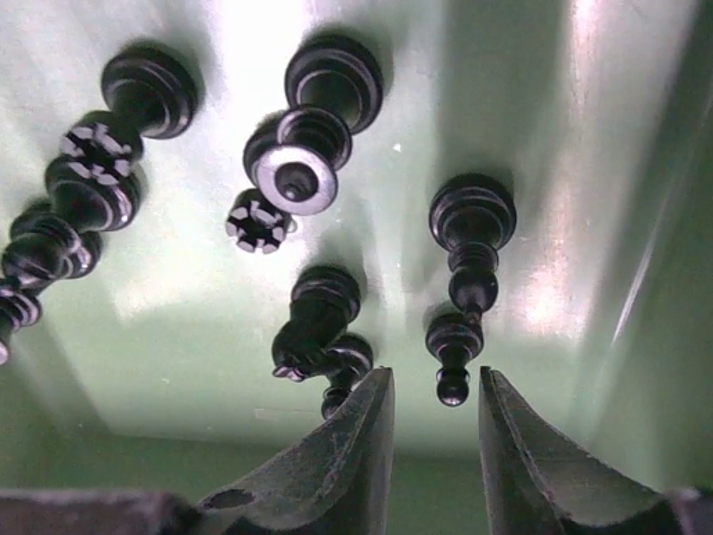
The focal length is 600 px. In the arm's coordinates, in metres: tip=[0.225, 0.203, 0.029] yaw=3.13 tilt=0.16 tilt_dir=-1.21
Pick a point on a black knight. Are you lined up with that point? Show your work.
Black knight: at (319, 333)
Going straight down, the gripper lands at: (435, 376)
Error right in the image ≈ -0.027 m
Error up in the image ≈ 0.016 m
Image right, in the arm's axes = (cos(yaw), sin(yaw)) = (cos(3.13), sin(3.13)) = (-1.000, 0.012)
Image up, in the arm's axes = (-sin(yaw), cos(yaw)) = (-0.012, -1.000)
Move = error right × image right + error up × image up = -0.027 × (-1.000, 0.012) + 0.016 × (-0.012, -1.000) = (0.027, -0.016) m
Goal = tip + move = (0.225, 0.203) + (0.027, -0.016) = (0.252, 0.187) m
Length of the move = √(0.027² + (-0.016)²) = 0.031 m
Lined up (within 0.02 m)? 0.031 ≥ 0.02, so no
